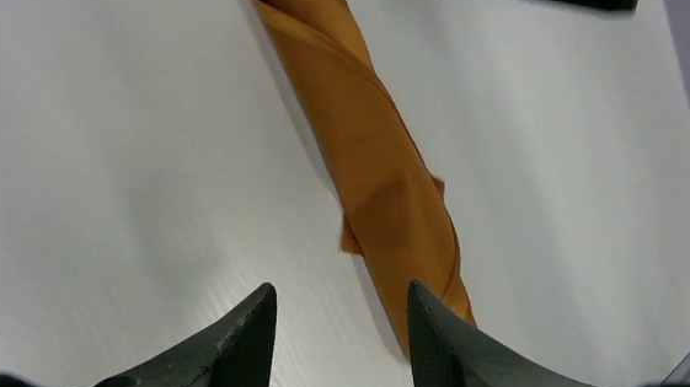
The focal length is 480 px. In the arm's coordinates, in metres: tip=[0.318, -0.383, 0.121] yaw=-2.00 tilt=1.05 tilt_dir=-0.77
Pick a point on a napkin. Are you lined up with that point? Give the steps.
Napkin: pixel (397, 220)
Going straight down, the gripper lands at: (233, 281)
Gap right in the picture ≈ 0.079 m
Gap up in the picture ≈ 0.032 m
Picture right, in the arm's axes = (cos(yaw), sin(yaw)) = (cos(-2.00), sin(-2.00)) = (-0.416, -0.909)
Picture up, in the arm's axes = (-sin(yaw), cos(yaw)) = (0.909, -0.416)
Move = gap right × picture right + gap up × picture up = 0.079 × (-0.416, -0.909) + 0.032 × (0.909, -0.416) = (-0.004, -0.085) m
New position = tip + move = (0.318, -0.383) + (-0.004, -0.085) = (0.314, -0.468) m
Distance to move = √((-0.004)² + (-0.085)²) = 0.085 m
Lined up (within 0.02 m)? 0.085 ≥ 0.02, so no
